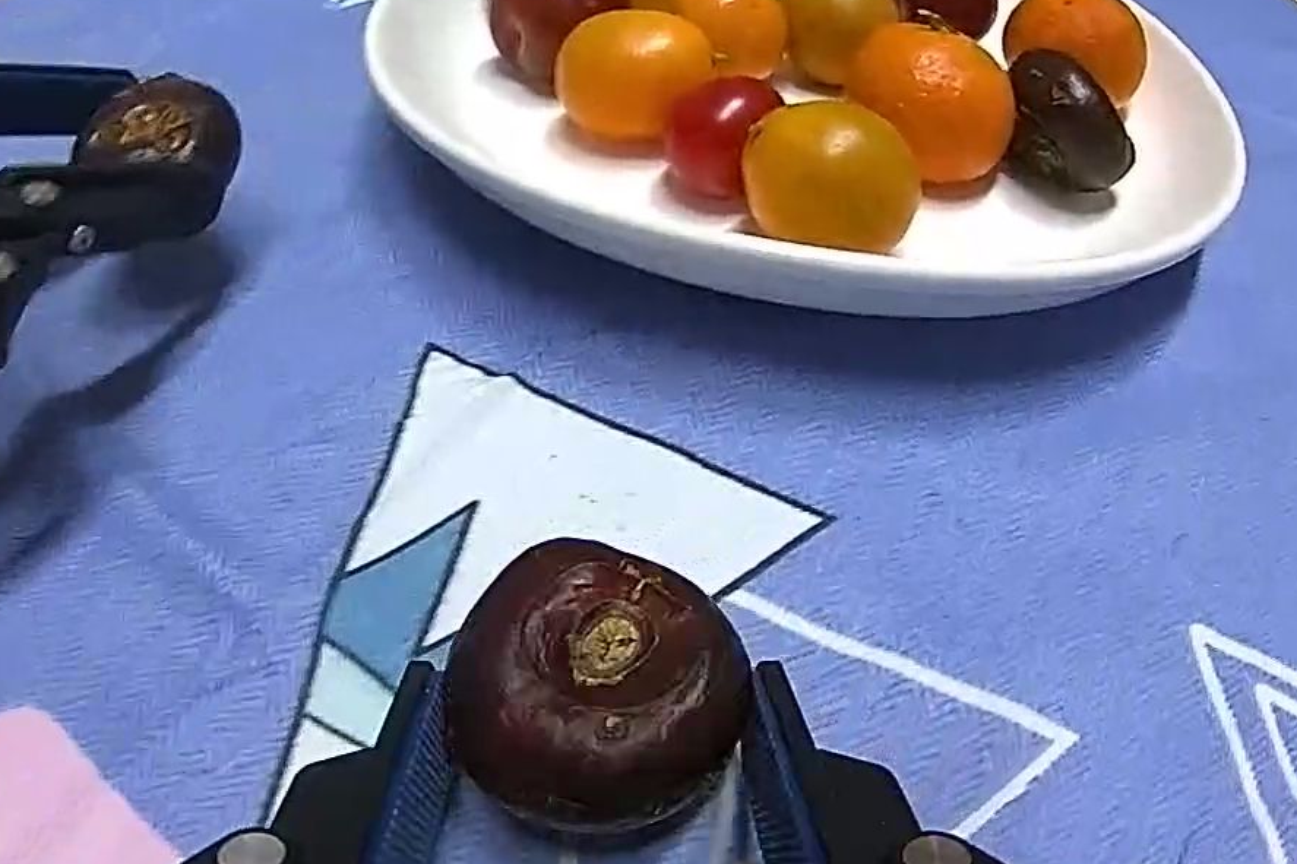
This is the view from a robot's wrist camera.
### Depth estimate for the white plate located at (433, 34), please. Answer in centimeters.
Somewhere near 24.3 cm.

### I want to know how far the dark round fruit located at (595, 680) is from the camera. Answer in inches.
Estimated at 4.4 in.

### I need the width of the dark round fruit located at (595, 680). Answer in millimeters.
That'd be about 39 mm.

